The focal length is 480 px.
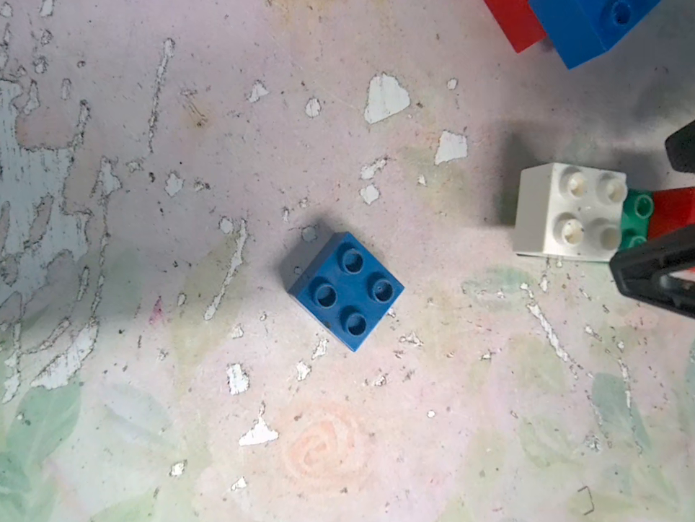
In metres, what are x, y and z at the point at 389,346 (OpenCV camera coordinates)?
(0.017, 0.035, 0.213)

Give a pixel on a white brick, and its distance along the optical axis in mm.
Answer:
(569,212), 197 mm

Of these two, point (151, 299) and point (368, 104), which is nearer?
point (151, 299)

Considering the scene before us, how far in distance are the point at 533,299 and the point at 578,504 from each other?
98 millimetres

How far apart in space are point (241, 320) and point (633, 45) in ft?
0.697

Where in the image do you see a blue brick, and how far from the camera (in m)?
(344, 289), 0.185 m

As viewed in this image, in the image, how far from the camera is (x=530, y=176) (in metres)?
0.206

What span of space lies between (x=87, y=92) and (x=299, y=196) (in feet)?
0.289

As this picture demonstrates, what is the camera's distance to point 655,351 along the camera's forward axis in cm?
25.4

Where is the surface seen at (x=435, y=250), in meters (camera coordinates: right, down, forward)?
(0.037, -0.004, 0.217)

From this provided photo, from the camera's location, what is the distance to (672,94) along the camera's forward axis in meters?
0.248

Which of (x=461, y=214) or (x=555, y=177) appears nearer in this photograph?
(x=555, y=177)

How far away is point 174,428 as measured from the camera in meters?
0.187

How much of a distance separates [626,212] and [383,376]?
0.392ft

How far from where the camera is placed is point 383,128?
0.207 meters

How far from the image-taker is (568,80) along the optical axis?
232mm

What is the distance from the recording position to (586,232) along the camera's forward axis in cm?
19.8

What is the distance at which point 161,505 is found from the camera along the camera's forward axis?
187 millimetres

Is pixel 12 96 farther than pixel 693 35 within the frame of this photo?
No
